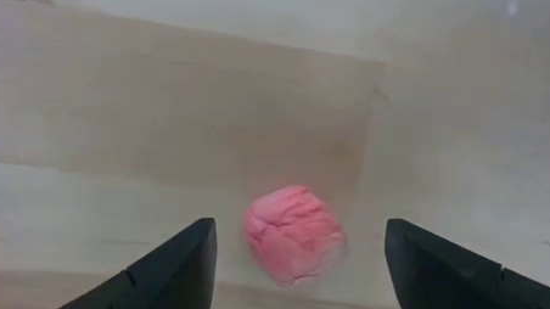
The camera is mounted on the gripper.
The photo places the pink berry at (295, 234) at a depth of 9 centimetres.
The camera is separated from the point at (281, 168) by 12 centimetres.
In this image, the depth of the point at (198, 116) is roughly 11 centimetres.
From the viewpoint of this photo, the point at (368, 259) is 12 centimetres away.
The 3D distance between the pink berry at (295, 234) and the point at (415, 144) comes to 5 centimetres.
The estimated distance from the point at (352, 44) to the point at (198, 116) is 5 centimetres.
